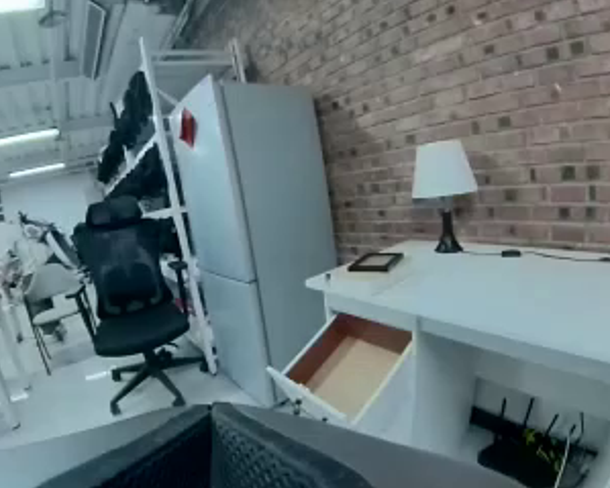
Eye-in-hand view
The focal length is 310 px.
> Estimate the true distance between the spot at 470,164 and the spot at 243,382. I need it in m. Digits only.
1.43
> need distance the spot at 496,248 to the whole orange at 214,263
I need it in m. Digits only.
not in this picture
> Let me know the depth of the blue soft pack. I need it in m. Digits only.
not in this picture
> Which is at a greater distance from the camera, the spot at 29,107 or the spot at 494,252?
spot at 29,107
